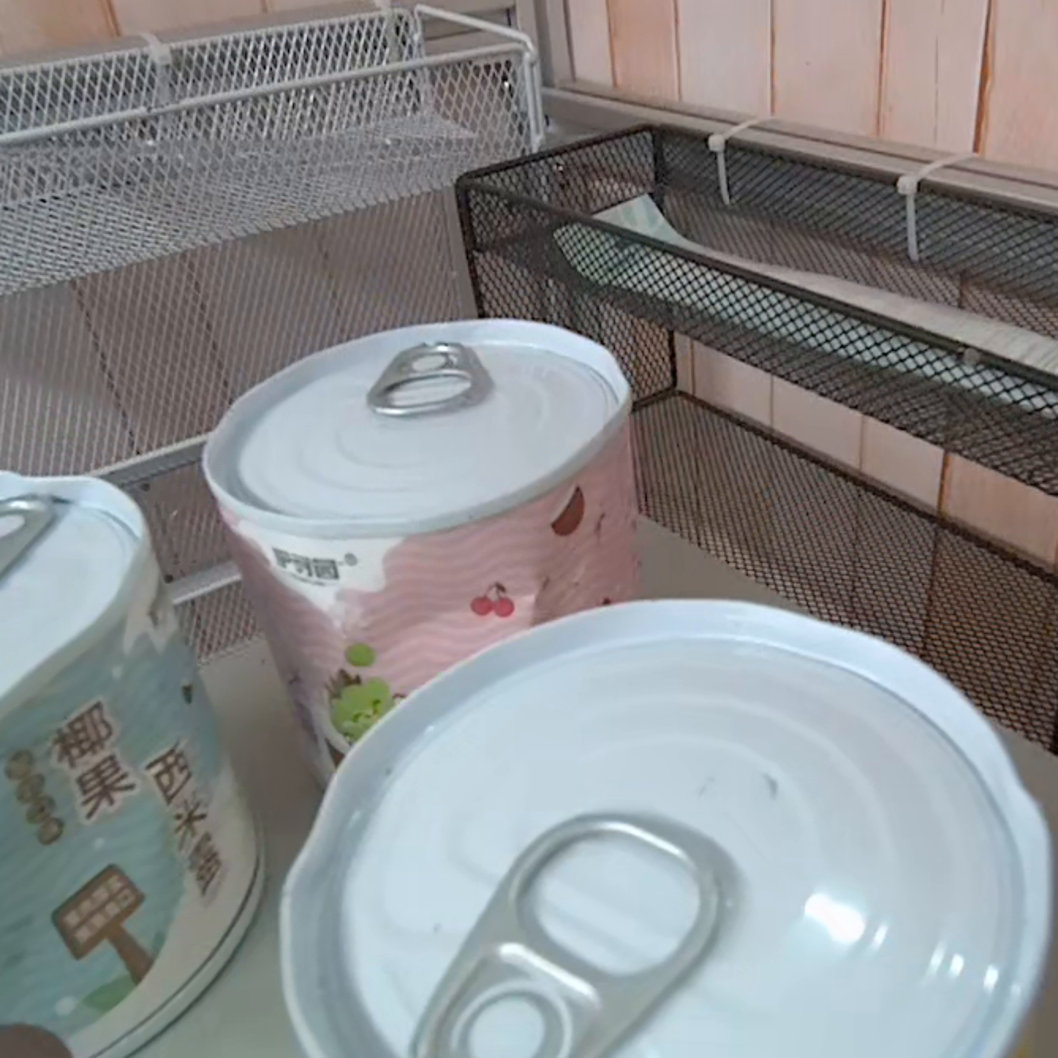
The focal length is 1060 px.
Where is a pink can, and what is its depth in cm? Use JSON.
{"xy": [418, 472], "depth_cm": 17.5}
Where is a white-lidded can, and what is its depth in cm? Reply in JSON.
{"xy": [671, 887], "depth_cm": 9.6}
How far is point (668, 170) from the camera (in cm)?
51.4
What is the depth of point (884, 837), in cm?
9.9
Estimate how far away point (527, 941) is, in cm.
9.3
